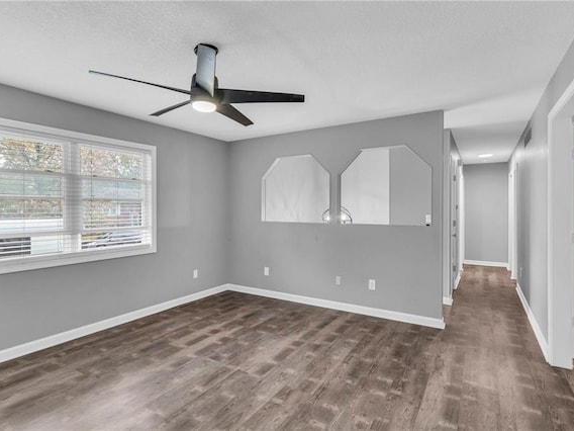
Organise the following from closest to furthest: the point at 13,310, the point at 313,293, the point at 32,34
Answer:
1. the point at 32,34
2. the point at 13,310
3. the point at 313,293

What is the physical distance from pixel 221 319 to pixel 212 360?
113 cm

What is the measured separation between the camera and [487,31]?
6.99 ft

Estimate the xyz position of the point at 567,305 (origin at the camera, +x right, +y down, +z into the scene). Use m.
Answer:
(2.31, 0.74, 2.80)

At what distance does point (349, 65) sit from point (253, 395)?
2.62 m

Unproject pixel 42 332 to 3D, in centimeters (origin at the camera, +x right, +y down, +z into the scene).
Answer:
(-239, 114, 310)

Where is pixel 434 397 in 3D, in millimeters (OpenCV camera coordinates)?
(1063, 1316, 2420)

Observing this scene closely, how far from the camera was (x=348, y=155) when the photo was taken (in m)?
4.44

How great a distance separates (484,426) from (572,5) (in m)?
2.51

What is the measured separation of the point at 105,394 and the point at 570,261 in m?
3.82

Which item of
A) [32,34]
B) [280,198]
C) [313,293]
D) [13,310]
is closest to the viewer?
[32,34]

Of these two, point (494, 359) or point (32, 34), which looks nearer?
point (32, 34)

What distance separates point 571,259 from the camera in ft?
9.17

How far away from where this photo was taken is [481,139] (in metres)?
5.48

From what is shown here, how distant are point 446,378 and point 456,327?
139 cm

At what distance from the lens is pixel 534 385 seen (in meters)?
2.60

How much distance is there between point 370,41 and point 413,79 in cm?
86

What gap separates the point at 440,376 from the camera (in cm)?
272

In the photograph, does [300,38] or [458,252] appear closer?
[300,38]

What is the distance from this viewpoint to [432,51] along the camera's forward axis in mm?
2377

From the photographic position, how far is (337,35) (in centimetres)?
216

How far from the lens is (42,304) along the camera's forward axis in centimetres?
311

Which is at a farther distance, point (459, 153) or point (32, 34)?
point (459, 153)
